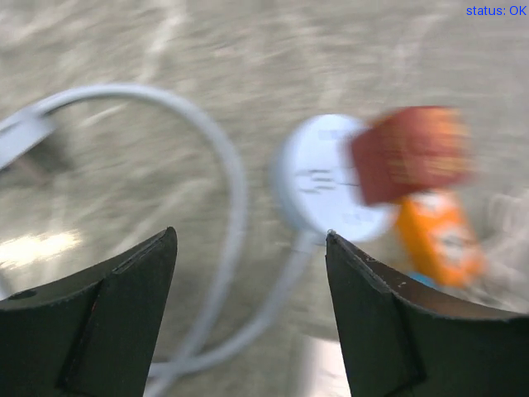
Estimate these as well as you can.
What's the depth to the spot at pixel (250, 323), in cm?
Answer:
21.9
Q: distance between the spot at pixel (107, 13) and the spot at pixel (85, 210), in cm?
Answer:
13.9
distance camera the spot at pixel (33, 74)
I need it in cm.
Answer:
19.3
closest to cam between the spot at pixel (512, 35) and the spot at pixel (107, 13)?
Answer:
spot at pixel (107, 13)
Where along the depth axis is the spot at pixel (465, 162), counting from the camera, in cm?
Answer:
21.5
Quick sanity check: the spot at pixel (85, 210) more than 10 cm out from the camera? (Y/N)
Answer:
Y.
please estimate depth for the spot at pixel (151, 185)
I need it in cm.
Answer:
21.0
